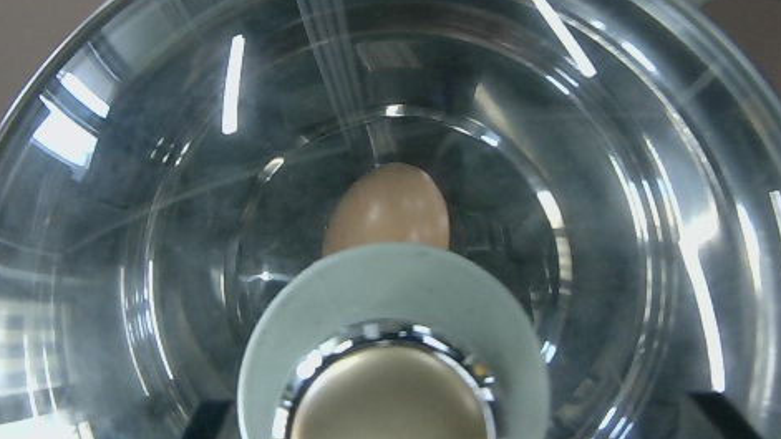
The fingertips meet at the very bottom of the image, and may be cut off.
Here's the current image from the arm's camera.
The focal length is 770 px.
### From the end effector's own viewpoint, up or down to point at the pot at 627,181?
Up.

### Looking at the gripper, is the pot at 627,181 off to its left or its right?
Right.

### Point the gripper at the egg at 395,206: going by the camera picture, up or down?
Up.

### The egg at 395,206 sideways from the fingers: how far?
Left by 13 mm.

